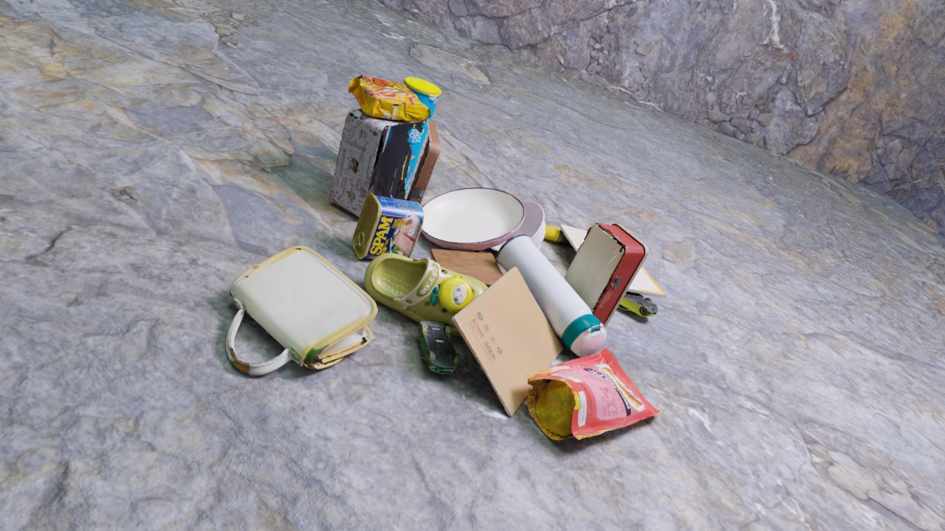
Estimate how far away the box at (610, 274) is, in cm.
108.6
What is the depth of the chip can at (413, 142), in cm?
127.6
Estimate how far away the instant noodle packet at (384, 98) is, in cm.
113.1
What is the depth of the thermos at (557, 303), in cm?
106.3
